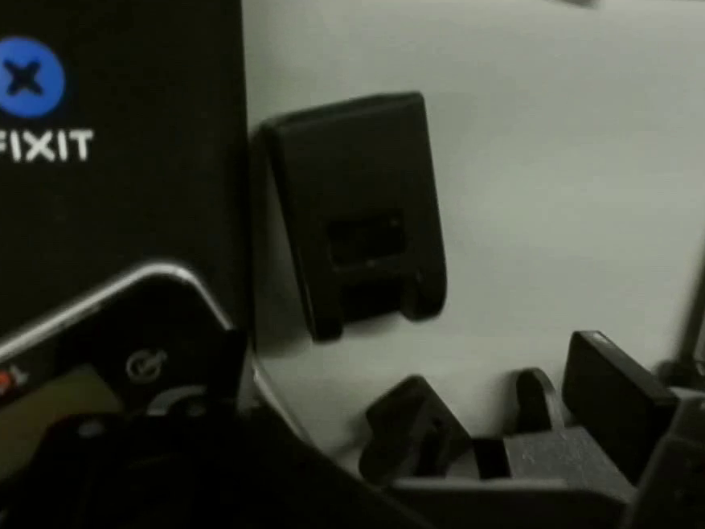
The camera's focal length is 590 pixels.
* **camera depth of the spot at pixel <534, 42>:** 22.3 centimetres.
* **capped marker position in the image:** Not in view.
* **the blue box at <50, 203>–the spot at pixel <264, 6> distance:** Can't see any blue box.
